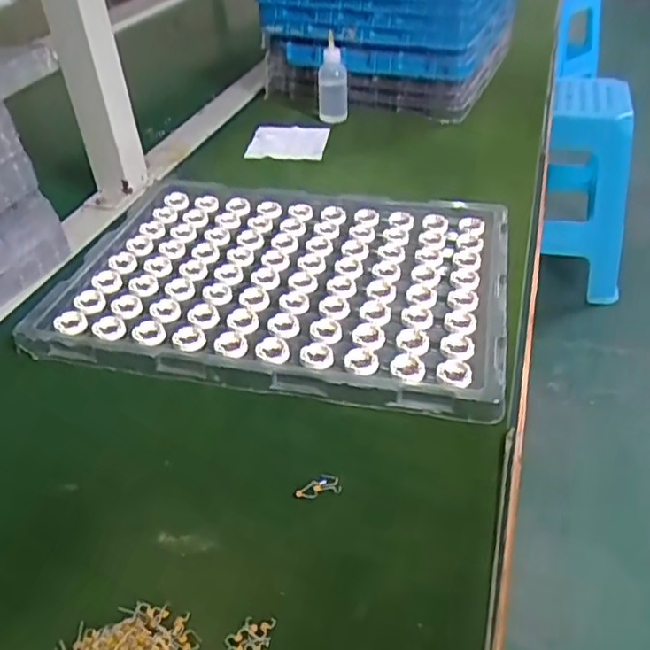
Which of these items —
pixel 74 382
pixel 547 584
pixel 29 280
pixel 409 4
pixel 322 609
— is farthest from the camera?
pixel 547 584

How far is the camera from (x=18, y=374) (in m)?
0.457

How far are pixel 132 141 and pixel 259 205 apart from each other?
15.5 cm

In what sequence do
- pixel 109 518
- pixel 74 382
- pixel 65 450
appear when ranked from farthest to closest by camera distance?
pixel 74 382, pixel 65 450, pixel 109 518

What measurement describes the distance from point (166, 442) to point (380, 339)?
0.531 ft

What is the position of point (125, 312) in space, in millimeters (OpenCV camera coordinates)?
(-153, -10, 492)

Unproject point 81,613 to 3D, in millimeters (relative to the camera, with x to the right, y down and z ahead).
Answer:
(-120, 142, 316)

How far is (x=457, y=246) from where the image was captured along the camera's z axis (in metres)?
0.550

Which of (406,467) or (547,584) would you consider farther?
(547,584)

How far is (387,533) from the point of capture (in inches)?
13.67

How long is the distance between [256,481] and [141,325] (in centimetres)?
16.3

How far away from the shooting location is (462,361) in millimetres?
433

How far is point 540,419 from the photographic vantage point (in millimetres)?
1400

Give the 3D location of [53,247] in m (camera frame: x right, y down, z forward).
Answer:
(-0.233, -0.066, 0.551)

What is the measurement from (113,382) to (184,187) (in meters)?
0.265

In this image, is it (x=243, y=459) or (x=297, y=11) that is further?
(x=297, y=11)

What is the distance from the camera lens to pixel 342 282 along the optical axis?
51.2 cm

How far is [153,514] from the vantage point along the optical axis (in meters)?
0.360

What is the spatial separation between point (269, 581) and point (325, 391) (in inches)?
5.19

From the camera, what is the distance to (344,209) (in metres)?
0.599

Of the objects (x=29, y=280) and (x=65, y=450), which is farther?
(x=29, y=280)

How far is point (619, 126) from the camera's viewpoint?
1450mm

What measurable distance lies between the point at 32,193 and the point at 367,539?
0.404m
